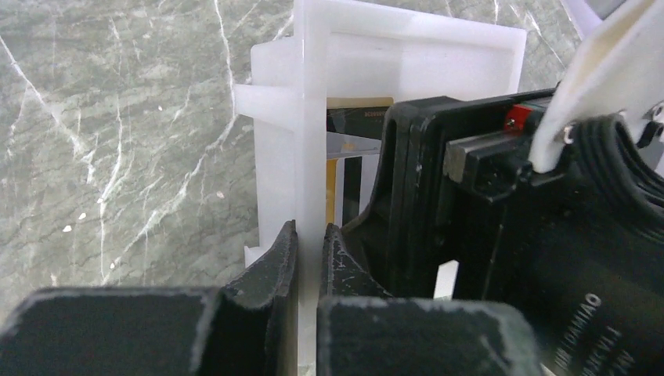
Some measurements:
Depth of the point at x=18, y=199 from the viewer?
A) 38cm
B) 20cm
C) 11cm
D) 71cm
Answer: B) 20cm
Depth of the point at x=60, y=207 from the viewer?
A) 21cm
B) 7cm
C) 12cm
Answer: A) 21cm
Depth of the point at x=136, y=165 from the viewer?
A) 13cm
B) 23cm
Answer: B) 23cm
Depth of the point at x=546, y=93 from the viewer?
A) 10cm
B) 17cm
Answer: A) 10cm
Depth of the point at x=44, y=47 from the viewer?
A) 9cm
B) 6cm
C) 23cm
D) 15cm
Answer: C) 23cm
